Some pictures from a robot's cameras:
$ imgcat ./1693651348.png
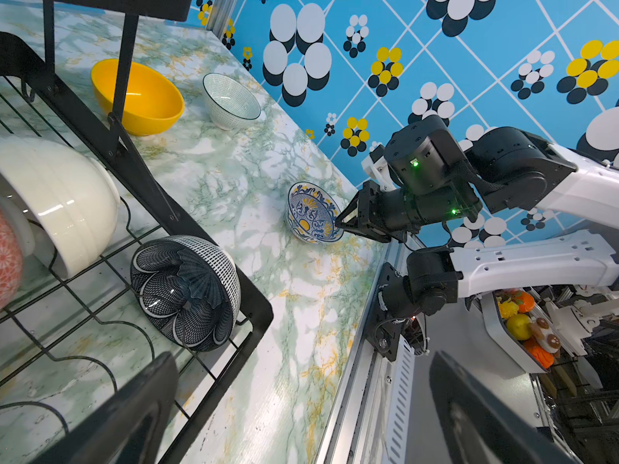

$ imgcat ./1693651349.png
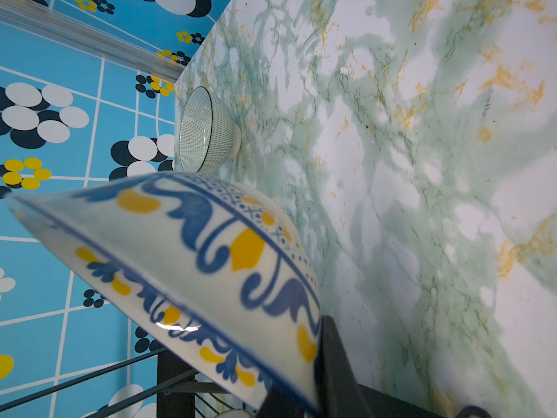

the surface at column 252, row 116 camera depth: 32.1 centimetres
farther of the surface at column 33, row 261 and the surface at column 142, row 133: the surface at column 142, row 133
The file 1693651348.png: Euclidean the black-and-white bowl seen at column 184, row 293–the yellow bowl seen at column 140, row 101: 30.8 centimetres
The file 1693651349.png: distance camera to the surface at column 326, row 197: 22.2 centimetres
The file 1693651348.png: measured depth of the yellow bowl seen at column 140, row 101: 39.3 centimetres
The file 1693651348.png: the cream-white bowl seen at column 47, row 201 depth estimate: 16.9 centimetres
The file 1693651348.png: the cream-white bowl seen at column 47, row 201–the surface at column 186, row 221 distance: 12.8 centimetres
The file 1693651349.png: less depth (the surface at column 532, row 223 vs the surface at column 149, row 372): the surface at column 532, row 223
